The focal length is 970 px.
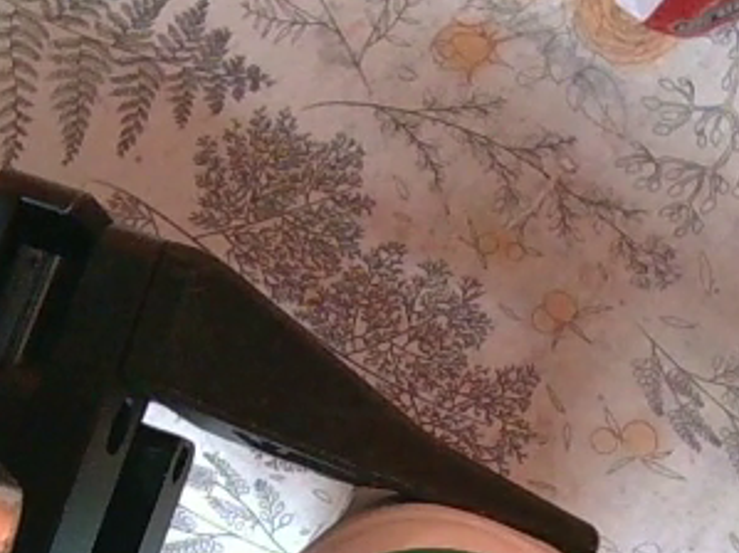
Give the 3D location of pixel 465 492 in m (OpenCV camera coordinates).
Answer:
(0.014, 0.031, 0.137)

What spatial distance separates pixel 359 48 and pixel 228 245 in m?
0.079

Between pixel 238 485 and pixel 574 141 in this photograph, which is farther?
pixel 574 141

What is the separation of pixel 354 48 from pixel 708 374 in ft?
0.507

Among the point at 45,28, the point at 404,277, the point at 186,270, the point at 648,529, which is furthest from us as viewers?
the point at 45,28

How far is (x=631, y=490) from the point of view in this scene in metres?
0.284

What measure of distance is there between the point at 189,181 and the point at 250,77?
4.0 centimetres

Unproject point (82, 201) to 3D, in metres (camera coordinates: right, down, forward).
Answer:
(-0.040, -0.010, 0.138)

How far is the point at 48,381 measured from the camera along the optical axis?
0.127 m

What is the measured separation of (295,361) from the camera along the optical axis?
132 millimetres

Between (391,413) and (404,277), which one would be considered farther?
(404,277)

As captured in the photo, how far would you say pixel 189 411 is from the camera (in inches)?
5.19

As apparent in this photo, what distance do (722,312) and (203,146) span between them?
0.173 metres

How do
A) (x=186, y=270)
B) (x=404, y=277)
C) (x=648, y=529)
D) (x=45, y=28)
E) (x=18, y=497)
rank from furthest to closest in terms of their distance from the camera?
(x=45, y=28), (x=404, y=277), (x=648, y=529), (x=186, y=270), (x=18, y=497)

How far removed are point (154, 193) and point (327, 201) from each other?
5.5cm

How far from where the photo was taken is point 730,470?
0.284 metres

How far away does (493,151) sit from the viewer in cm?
31.4

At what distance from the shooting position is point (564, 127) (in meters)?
0.315

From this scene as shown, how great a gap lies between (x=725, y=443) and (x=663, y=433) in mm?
19

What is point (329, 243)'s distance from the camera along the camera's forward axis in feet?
1.011

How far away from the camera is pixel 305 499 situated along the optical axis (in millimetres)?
287

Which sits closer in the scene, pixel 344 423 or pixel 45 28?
pixel 344 423

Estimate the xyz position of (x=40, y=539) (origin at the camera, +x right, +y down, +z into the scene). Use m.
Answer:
(-0.042, 0.034, 0.122)
